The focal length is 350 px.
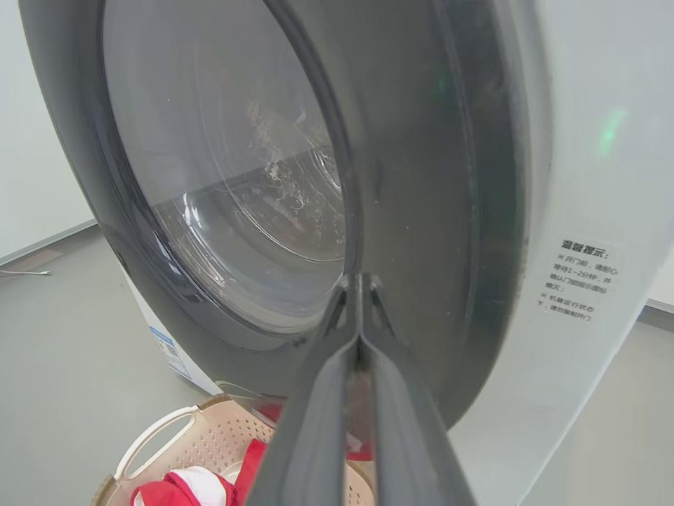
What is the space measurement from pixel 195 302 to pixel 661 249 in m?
0.367

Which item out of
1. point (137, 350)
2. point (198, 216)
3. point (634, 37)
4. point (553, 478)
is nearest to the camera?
point (634, 37)

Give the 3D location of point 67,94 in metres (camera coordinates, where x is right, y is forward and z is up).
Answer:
(-0.250, 0.325, 0.147)

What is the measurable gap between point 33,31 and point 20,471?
0.582m

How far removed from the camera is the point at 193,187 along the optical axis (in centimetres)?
36.2

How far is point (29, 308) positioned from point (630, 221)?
1.107 m

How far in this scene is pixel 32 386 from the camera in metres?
0.608

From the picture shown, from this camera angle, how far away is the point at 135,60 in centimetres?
29.5

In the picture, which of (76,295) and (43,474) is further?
(76,295)

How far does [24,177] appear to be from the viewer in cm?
87.0

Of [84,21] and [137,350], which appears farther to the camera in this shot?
[137,350]

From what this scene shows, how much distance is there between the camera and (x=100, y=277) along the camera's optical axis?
919mm

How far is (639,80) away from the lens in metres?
0.122

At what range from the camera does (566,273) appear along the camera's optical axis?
16.0 cm

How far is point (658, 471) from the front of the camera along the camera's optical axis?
16.93 inches

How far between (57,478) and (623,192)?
27.99 inches

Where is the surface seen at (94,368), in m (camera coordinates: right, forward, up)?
(-0.470, 0.645, -0.223)

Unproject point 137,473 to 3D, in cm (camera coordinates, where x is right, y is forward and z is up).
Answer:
(-21.7, 34.9, -23.7)

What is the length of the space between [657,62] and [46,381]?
2.900ft

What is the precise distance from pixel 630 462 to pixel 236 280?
0.606 m

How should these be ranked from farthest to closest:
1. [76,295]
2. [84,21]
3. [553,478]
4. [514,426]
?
1. [76,295]
2. [553,478]
3. [84,21]
4. [514,426]

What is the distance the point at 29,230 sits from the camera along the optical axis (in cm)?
91.7
